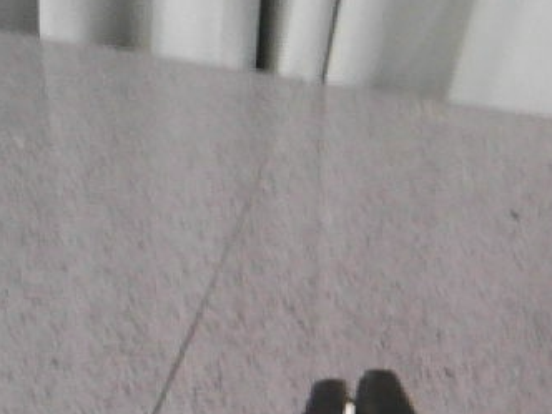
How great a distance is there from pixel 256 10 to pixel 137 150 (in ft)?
0.67

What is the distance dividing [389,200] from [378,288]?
0.327ft

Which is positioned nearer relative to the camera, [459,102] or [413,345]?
[413,345]

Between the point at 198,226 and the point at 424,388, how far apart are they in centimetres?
16.8

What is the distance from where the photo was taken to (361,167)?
0.56 meters

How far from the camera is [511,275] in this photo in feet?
1.50

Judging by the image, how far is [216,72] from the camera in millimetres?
687

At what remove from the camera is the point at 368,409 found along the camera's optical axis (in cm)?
9.9

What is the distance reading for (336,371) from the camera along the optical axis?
37.4 cm

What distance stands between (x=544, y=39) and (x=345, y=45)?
0.545ft

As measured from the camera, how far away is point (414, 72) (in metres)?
0.70

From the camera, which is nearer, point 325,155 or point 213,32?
point 325,155

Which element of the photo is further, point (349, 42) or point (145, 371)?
point (349, 42)

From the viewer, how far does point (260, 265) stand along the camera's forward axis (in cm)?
44.4

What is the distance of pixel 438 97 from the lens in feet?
2.38

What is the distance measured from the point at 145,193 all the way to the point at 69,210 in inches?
1.82

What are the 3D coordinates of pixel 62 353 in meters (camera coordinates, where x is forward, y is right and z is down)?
(0.372, -0.093, 0.064)

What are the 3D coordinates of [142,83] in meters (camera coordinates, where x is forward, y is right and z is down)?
(0.646, -0.103, -0.095)

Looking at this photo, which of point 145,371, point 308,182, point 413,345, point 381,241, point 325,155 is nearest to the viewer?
point 145,371

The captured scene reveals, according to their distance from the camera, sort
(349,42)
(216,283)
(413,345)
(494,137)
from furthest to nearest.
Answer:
(349,42) → (494,137) → (216,283) → (413,345)

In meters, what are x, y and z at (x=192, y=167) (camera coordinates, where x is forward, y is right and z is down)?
(0.536, -0.054, -0.026)

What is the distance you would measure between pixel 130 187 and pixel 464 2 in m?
0.35

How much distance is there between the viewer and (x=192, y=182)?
0.52 m
